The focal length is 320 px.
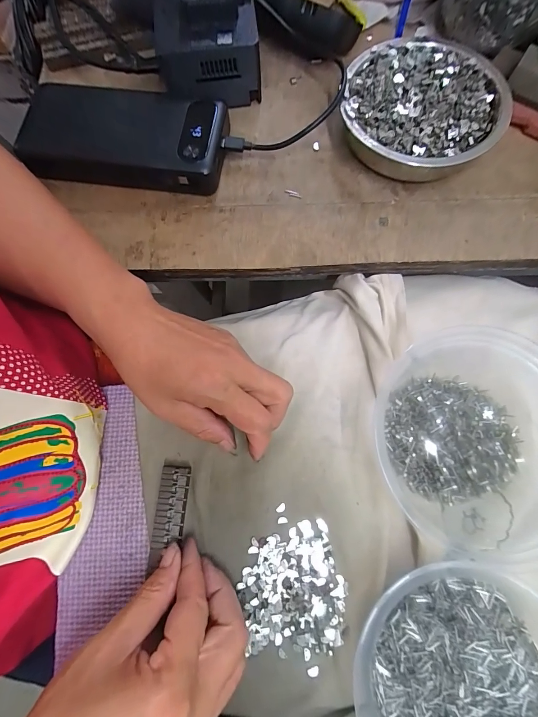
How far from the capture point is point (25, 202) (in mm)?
213

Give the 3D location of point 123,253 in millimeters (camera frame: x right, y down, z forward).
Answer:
(-112, -81, 248)

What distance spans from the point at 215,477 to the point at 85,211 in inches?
9.18

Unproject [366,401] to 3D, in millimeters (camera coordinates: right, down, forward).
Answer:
(74, 33, 247)

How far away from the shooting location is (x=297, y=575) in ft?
0.698

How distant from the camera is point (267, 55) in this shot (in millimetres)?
282

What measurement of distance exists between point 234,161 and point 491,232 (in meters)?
0.207

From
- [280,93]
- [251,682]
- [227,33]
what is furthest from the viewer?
[280,93]

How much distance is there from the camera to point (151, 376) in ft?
0.614

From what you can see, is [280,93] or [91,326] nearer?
[91,326]

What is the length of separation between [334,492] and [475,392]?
0.128m

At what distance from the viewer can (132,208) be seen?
258mm

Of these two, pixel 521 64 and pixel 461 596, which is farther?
pixel 521 64

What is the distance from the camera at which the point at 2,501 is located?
0.187m

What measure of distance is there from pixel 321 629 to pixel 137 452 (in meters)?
0.170

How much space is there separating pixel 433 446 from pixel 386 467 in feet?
0.117

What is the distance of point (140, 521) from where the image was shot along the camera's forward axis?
0.749 ft

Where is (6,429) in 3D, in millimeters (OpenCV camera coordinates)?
(-142, 39, 174)

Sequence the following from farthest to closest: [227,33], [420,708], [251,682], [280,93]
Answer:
[280,93] > [227,33] > [251,682] > [420,708]

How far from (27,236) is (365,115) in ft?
0.825

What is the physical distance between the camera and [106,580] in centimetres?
22.0

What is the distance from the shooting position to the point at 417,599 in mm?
193

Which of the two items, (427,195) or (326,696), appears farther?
(427,195)
